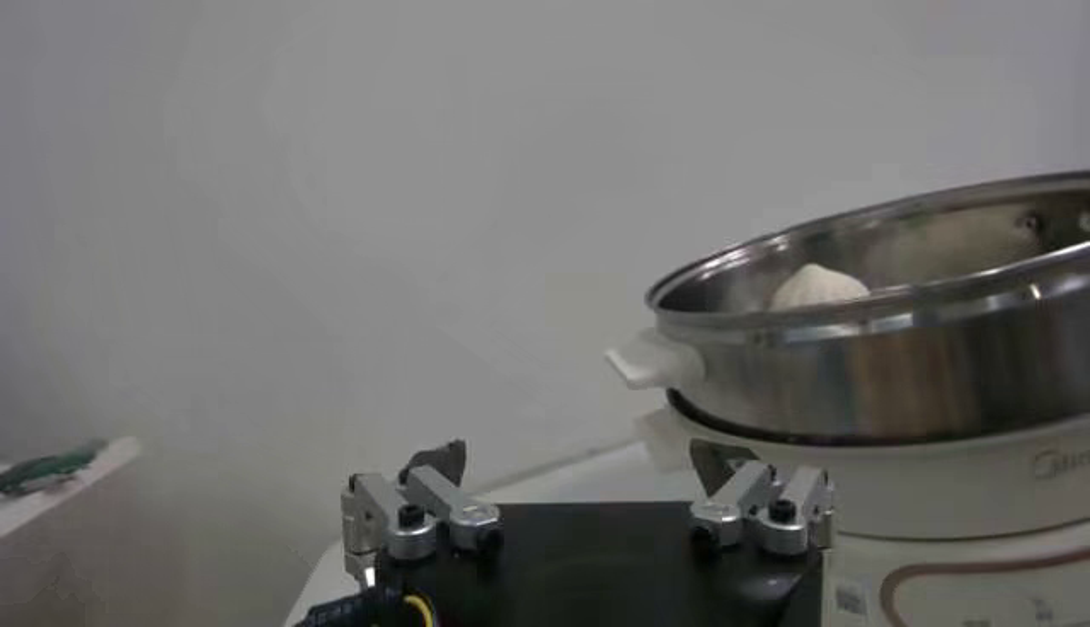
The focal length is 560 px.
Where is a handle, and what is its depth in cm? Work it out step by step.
Pixel: (656, 362)
Endpoints: (609, 362), (699, 353)
Size in the image = sqrt((699 - 609)^2 + (362 - 353)^2) = 90 px
True size: about 5.8 cm
Distance = focal length * true size / size in the image = 560 * 5.8 / 90 = 36.1 cm
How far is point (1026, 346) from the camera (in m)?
0.233
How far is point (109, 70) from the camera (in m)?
0.573
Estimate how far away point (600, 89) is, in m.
0.621
